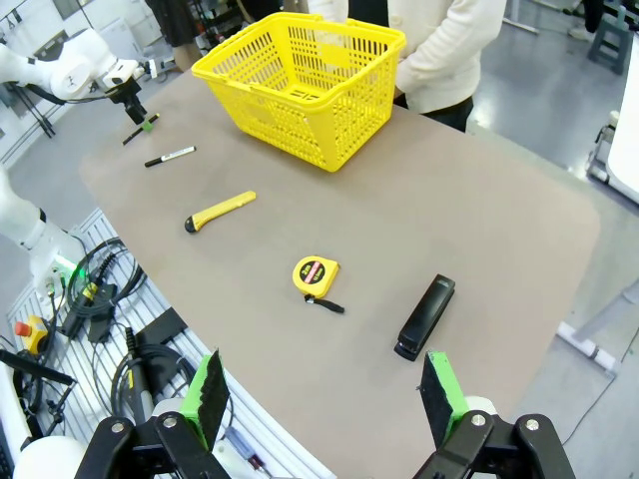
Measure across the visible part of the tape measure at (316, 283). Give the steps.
True span: about 7.2 cm
Edge pixels: (314, 257), (319, 304)
Span in the image = sqrt((319 - 314)^2 + (304 - 257)^2) = 47 px
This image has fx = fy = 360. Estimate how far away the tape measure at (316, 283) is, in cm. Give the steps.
Depth = focal length * true span / span in the image = 360 * 7.2 / 47 = 55.1 cm
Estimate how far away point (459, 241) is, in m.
0.530
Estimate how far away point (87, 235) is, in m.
0.918
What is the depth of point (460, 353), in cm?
44.6
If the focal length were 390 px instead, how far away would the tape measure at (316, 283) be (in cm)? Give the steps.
Depth = focal length * true span / span in the image = 390 * 7.2 / 47 = 59.7 cm
